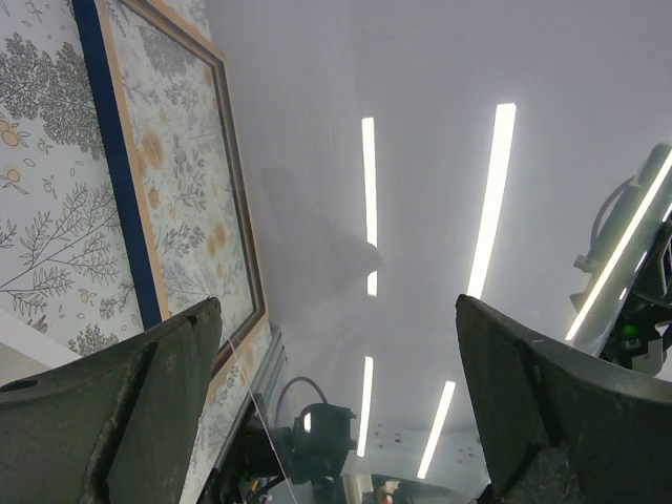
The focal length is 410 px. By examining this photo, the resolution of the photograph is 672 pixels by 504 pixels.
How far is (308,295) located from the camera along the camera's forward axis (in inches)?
32.31

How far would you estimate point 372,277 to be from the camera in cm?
80.3

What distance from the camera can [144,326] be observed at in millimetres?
378

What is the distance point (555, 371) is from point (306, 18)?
29.39 inches

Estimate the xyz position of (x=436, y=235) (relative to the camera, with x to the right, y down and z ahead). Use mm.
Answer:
(177, -33, 777)

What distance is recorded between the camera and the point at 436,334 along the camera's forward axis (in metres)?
0.825

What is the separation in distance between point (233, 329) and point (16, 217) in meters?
0.372

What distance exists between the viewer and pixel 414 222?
772 millimetres

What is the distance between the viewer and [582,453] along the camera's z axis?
0.072m

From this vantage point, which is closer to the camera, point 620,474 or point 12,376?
point 620,474

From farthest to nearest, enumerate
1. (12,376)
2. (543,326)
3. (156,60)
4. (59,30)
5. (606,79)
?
(543,326)
(606,79)
(156,60)
(59,30)
(12,376)

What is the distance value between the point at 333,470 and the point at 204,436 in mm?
173

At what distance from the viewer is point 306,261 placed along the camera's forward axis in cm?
80.2

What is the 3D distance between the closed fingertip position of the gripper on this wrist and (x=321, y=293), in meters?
0.673

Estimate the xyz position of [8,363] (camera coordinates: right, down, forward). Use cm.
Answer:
(-19.5, 6.5, 23.8)

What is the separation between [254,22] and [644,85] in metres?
0.669

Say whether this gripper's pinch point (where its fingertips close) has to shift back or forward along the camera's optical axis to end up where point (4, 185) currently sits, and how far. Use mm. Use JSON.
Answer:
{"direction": "forward", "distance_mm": 101}

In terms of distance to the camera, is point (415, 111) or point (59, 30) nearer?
point (59, 30)

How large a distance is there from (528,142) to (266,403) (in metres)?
0.646

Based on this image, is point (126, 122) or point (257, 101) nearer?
point (126, 122)

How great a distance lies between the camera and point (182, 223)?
47.8 cm

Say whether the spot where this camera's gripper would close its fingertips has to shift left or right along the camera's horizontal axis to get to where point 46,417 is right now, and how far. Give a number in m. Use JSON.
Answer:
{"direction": "left", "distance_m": 0.042}

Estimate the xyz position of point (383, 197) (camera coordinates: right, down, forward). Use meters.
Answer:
(0.077, -0.102, 0.763)

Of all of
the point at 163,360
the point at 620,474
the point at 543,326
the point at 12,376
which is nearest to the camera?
the point at 620,474

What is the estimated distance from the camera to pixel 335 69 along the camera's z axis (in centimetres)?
70.9

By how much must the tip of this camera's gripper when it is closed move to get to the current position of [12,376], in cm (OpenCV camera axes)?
(-19.3, 5.3, 9.1)

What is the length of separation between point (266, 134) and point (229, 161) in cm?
10.8
